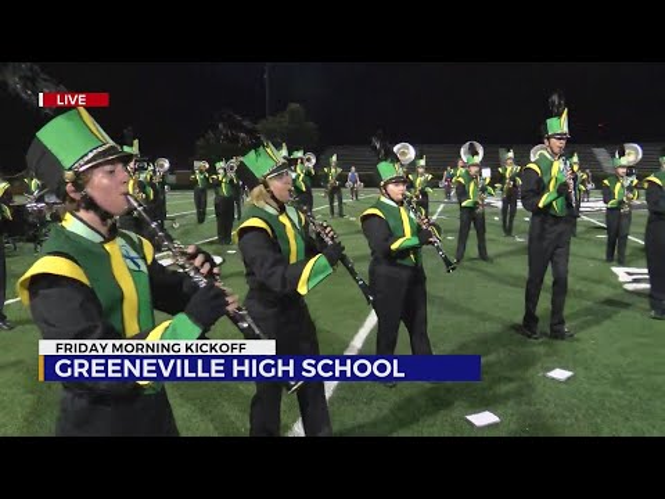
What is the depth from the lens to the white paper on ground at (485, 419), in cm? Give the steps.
Edge pixels: (465, 417), (500, 420)
True size across the line of sight ≈ 28.9 cm
Size in pixels = √((500 − 465)² + (420 − 417)²) = 35 px
Focal length ≈ 550 px
Distance from the camera = focal length × true size / size in pixels = 550 × 28.9 / 35 = 454.1 cm
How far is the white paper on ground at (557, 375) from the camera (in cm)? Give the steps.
Edge pixels: (547, 371), (571, 377)
True size across the line of sight ≈ 24.4 cm
Size in pixels = √((571 − 547)² + (377 − 371)²) = 25 px
Distance from the camera = focal length × true size / size in pixels = 550 × 24.4 / 25 = 536.8 cm
